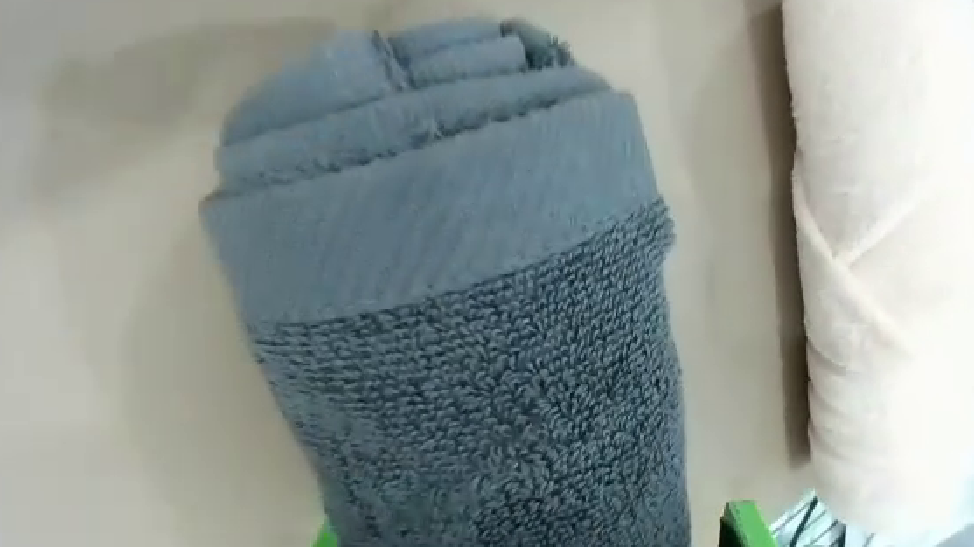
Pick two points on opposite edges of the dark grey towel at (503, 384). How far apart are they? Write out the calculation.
Actual span ≈ 7.0 cm
Edges: (277, 401), (678, 371)
Span in pixels = √((678 - 277)² + (401 - 371)²) = 402 px
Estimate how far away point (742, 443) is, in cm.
24.1
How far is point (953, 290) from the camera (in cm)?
18.2
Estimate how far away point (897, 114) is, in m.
0.164
